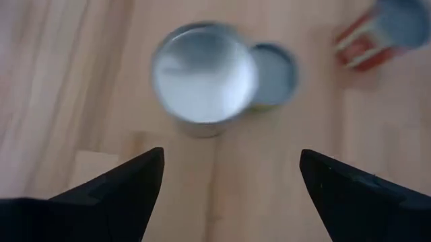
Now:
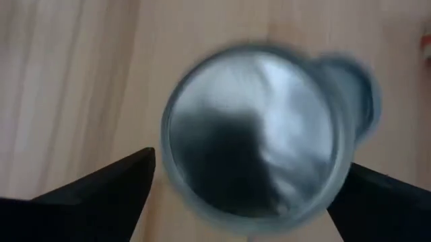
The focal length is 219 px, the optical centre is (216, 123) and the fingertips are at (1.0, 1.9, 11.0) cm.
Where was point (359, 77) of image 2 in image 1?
[283, 57]
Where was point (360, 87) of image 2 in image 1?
[285, 65]
